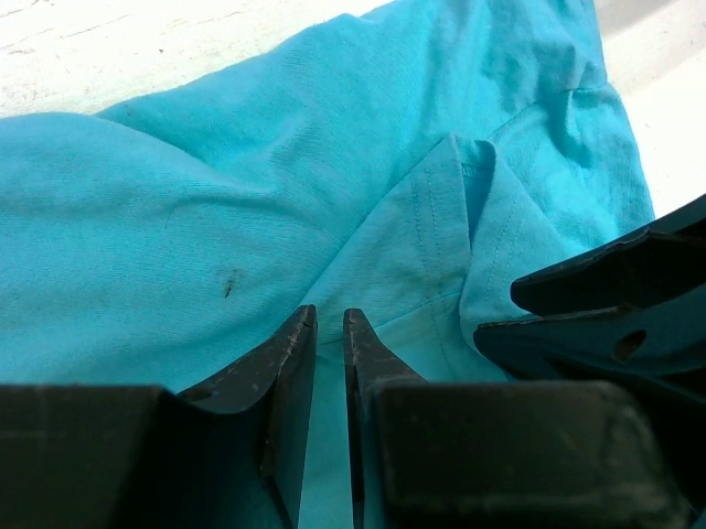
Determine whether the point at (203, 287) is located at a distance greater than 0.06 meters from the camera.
Yes.
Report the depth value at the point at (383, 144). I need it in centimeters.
The depth is 18.7 centimeters.
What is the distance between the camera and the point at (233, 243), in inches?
Somewhere near 6.0 inches.
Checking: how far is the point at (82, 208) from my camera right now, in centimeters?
That's 13.7 centimeters.
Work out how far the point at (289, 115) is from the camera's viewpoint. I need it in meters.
Maybe 0.164 meters.
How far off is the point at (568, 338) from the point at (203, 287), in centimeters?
11.4 centimeters or so.
